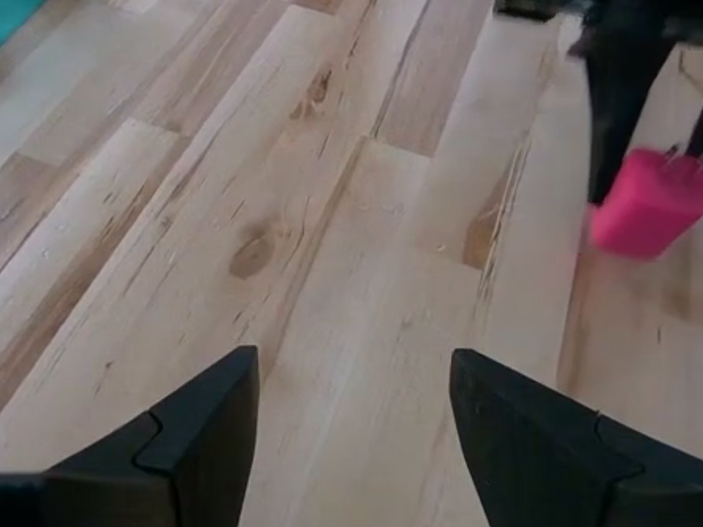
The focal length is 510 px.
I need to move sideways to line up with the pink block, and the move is 6 inches right.
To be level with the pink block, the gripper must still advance 5 inches.
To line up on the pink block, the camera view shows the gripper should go up.
